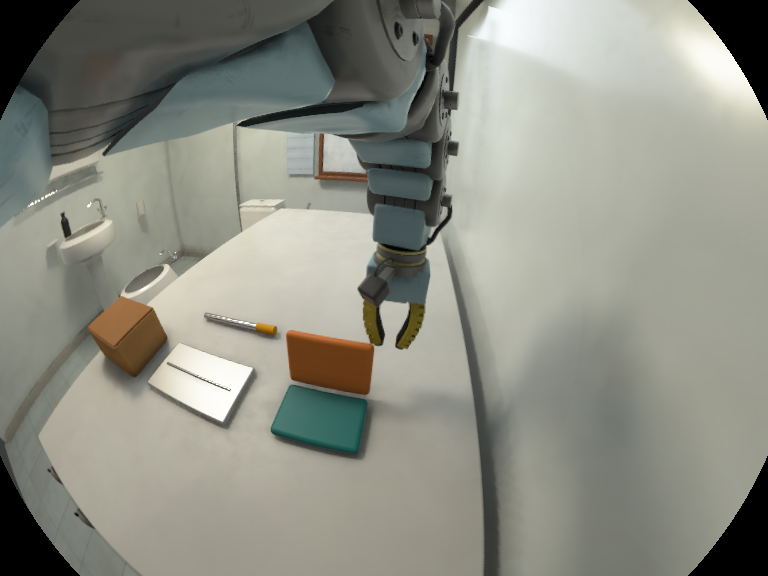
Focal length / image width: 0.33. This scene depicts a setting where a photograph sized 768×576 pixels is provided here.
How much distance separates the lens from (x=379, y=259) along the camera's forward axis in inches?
12.14

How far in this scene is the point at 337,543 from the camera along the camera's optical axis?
196 mm

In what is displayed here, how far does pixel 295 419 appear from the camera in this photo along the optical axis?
33.5 centimetres

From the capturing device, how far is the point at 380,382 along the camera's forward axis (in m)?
0.435

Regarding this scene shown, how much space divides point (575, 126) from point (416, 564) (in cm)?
60.7

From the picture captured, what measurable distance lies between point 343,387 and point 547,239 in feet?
1.299

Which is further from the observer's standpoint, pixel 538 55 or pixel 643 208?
pixel 538 55

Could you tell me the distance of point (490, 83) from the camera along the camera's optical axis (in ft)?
1.848

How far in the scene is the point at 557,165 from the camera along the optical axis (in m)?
0.285

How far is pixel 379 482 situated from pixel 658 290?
0.390 m

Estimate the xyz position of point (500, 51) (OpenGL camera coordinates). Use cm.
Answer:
(33.4, 67.8, -43.9)

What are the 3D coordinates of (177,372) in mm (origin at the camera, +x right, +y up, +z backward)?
(-406, -166, -360)

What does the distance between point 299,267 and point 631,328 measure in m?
0.794

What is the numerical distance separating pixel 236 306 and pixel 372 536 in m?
0.580

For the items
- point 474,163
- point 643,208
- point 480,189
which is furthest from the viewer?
point 474,163

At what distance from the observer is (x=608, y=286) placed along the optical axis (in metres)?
0.187

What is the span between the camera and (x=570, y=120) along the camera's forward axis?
232mm

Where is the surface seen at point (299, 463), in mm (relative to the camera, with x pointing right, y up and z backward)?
(-122, -253, -289)

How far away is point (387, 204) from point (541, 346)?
0.286 meters

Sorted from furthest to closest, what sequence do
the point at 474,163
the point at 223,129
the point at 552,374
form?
the point at 223,129, the point at 474,163, the point at 552,374

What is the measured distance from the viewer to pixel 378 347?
1.674 ft

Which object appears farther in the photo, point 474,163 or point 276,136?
point 276,136

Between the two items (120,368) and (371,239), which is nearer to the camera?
(120,368)
